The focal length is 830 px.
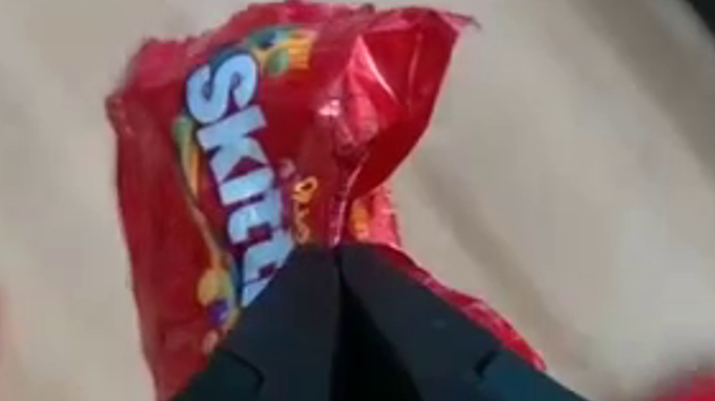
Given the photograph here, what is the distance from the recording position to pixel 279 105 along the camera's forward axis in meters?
0.117

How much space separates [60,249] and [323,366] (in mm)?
222

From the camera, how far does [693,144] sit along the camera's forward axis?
256 millimetres

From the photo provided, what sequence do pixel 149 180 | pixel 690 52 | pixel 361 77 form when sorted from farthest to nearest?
1. pixel 690 52
2. pixel 149 180
3. pixel 361 77

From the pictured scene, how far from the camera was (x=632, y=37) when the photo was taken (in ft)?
0.836

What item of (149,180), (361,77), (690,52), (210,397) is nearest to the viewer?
(210,397)

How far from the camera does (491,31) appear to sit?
0.257m

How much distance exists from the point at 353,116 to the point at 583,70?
162 mm

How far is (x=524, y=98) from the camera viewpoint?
258 millimetres

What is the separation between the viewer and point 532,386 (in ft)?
0.232

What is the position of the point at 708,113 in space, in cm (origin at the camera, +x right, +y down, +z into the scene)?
(10.2, -2.6, 25.5)

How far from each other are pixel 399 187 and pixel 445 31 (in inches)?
5.83

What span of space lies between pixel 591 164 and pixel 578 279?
35 mm

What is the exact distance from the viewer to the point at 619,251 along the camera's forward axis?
0.855 ft

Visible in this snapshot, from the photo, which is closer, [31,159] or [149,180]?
[149,180]

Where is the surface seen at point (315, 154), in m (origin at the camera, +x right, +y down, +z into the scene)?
(-0.006, -0.006, 0.113)

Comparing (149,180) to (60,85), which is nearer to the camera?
(149,180)

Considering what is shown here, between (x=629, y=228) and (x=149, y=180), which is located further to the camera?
(x=629, y=228)

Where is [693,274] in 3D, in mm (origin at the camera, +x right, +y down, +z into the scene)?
(98, 21, 260)

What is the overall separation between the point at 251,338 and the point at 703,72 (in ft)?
0.707

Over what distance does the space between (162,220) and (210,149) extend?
0.058 ft

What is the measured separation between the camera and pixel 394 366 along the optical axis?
0.076 meters

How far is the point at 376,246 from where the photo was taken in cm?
10.9
